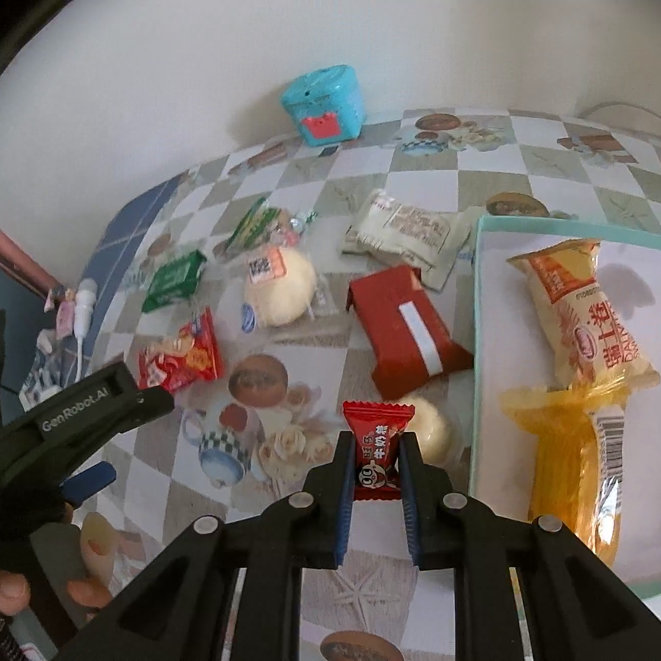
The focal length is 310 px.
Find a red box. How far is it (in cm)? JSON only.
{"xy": [406, 331], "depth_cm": 17.1}
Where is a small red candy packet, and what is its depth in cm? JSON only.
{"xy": [377, 448], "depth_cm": 11.2}
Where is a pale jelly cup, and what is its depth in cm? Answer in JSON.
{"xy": [431, 427], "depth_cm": 14.2}
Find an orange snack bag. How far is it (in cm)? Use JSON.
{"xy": [584, 316], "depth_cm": 13.4}
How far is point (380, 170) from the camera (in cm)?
27.2
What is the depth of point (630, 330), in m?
0.16
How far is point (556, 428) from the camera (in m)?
0.12
